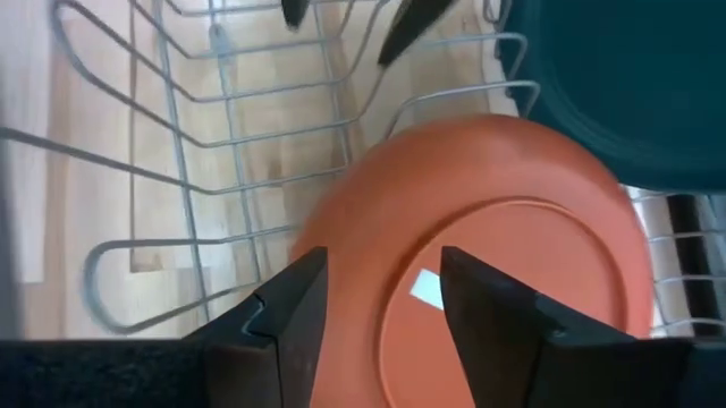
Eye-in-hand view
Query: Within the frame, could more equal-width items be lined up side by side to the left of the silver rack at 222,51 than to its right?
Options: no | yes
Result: no
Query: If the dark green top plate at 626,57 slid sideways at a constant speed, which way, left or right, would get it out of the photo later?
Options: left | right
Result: left
